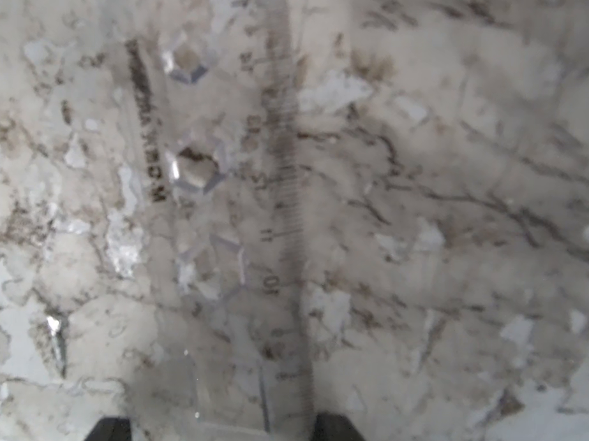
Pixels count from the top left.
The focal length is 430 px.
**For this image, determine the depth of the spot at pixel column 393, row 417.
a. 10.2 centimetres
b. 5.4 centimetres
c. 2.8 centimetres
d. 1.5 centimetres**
a

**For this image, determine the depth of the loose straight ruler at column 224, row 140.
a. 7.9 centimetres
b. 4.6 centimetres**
a

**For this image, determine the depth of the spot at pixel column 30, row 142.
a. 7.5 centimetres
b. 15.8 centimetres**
a

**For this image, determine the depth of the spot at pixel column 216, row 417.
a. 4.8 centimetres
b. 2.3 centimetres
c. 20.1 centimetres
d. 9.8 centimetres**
d

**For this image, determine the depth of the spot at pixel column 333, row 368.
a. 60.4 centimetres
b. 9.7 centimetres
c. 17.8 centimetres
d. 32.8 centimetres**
b

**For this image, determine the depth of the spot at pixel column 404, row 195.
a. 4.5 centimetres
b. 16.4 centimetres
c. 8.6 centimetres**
c

